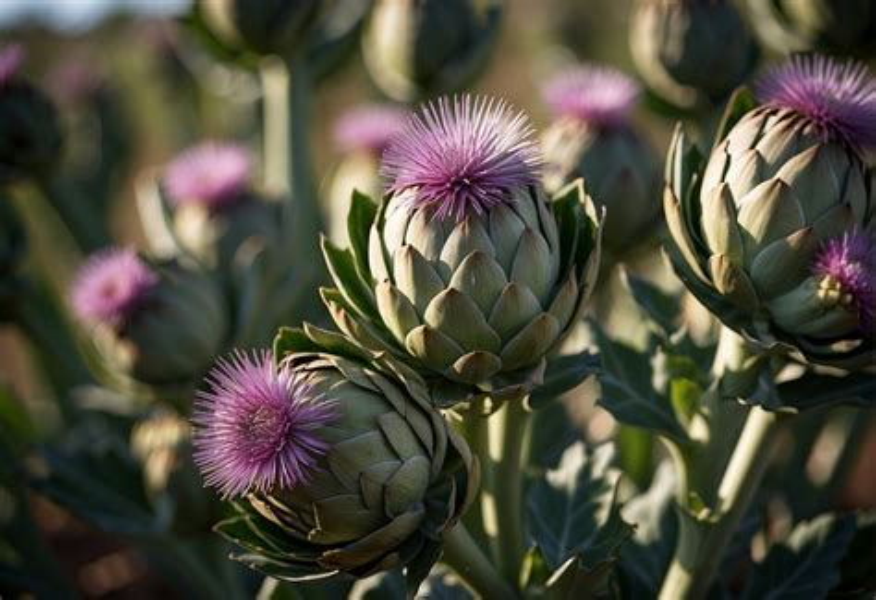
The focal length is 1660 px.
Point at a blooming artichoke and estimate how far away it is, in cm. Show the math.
Position in the image: (464, 253)
Edges: (461, 383), (468, 98)
Size in pixels = √((468 − 461)² + (383 − 98)²) = 285 px
Real size ≈ 13.0 cm
Distance = focal length × real size ÷ size in pixels = 1660 × 13.0 ÷ 285 = 75.7 cm
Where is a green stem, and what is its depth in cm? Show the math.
Position in the image: (505, 488)
Edges: (505, 578), (507, 401)
Size in pixels = √((507 − 505)² + (578 − 401)²) = 177 px
Real size ≈ 9.3 cm
Distance = focal length × real size ÷ size in pixels = 1660 × 9.3 ÷ 177 = 87.2 cm
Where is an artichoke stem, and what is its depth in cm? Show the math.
Position in the image: (723, 512)
Edges: (675, 599), (773, 412)
Size in pixels = √((773 − 675)² + (599 − 412)²) = 211 px
Real size ≈ 11.0 cm
Distance = focal length × real size ÷ size in pixels = 1660 × 11.0 ÷ 211 = 86.5 cm
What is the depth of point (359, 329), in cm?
76.8
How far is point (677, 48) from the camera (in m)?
1.099
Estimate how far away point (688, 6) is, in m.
1.087
